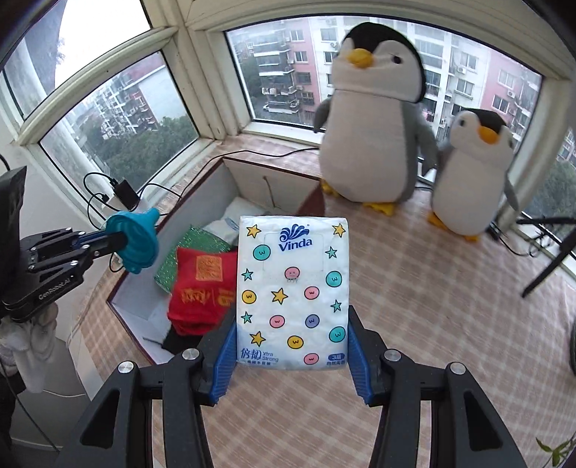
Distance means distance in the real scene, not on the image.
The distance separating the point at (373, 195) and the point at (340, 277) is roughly 29.1 cm.
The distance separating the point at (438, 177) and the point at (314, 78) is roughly 32.1 cm.
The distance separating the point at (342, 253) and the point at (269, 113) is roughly 57.0 cm.
